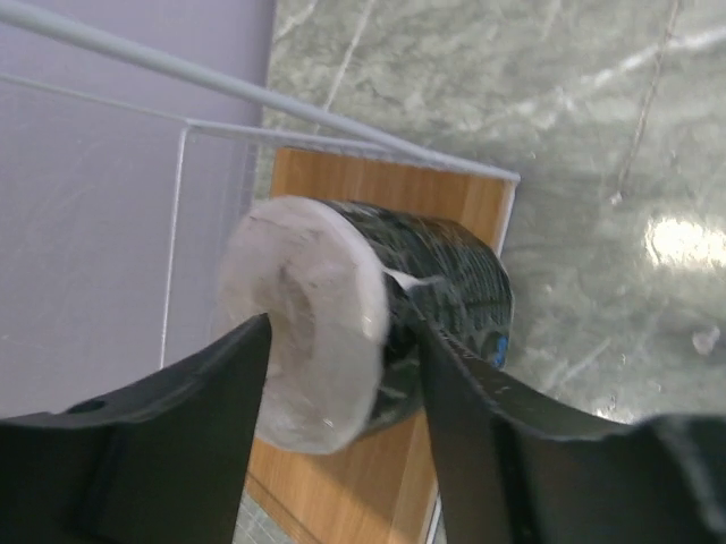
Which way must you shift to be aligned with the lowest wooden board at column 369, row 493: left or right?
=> right
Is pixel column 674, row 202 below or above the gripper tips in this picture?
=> above
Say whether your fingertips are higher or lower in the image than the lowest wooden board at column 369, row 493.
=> higher
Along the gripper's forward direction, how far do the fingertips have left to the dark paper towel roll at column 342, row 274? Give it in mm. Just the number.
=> 11
